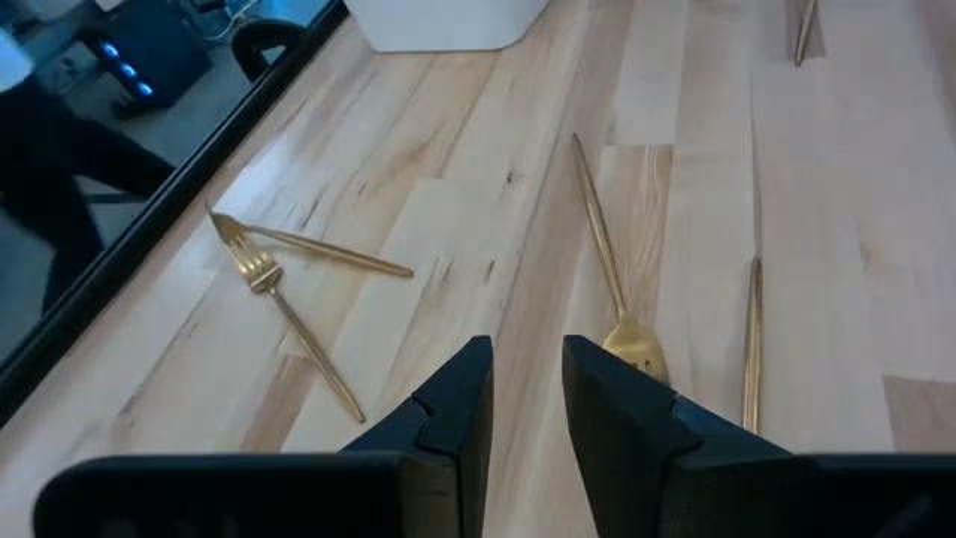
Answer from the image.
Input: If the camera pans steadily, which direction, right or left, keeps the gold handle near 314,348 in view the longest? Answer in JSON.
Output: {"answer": "left"}
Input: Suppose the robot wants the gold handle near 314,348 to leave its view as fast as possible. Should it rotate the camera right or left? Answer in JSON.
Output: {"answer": "right"}
